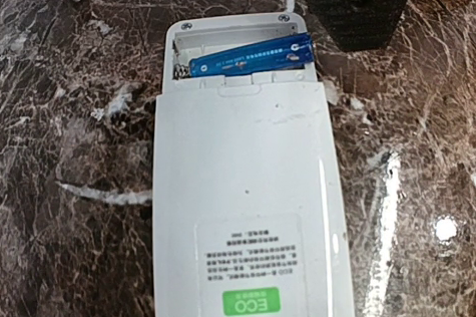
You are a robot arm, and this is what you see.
range the green label near (254, 301) to the blue battery near (287, 52) (centimeters):
7.8
the blue battery actual length (centimeters):
4.2
